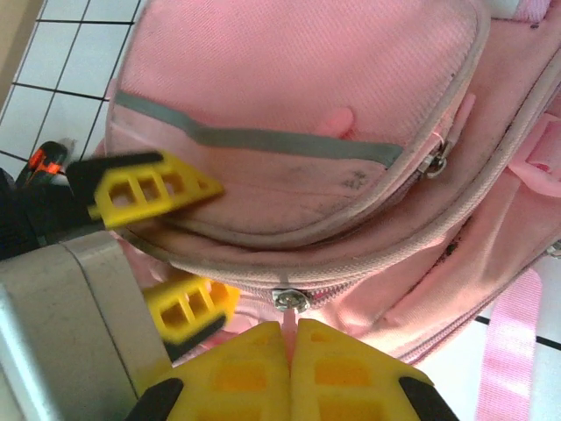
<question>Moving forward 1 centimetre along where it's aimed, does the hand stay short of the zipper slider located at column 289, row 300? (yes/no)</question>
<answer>yes</answer>
